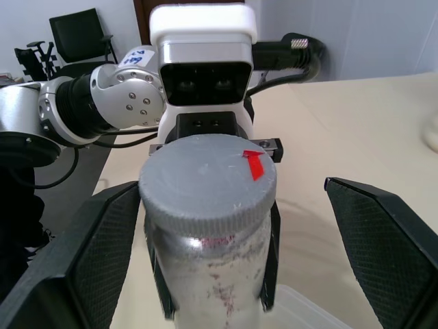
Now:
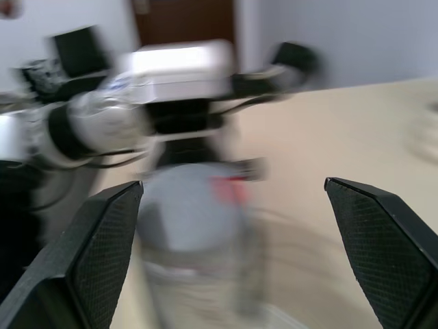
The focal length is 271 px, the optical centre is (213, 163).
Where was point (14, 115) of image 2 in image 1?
[22, 87]
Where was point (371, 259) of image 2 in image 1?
on the gripper
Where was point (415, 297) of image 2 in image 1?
on the gripper
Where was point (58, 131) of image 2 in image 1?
[69, 106]
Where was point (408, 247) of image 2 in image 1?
on the gripper
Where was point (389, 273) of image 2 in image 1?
on the gripper
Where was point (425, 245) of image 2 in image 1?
on the gripper
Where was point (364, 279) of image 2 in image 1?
on the gripper
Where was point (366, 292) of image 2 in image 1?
on the gripper
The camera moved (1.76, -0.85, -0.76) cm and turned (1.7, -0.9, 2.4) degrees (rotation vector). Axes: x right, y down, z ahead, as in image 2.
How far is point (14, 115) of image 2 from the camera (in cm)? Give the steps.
Match in image 1: (22, 87)
Lens distortion: small
With the camera's turn undone = (22, 87) rotated by (-1.7, 0.9, -2.4) degrees = (27, 104)
Disparity in x = 27 - 14 = 13 px
Pixels from centre = 27 - 213 = -186 px
Depth = (focal length * move right - pixels from centre * move ahead) / disparity = (271 * 1.76 - (-186) * (-0.76)) / 13 = (476.96 - 141.36) / 13 = 335.6 / 13 = 25.8 cm
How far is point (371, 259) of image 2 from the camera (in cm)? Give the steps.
Match in image 1: it moves with the camera, so can't triangulate
Depth by eye ≈ 7.4 cm
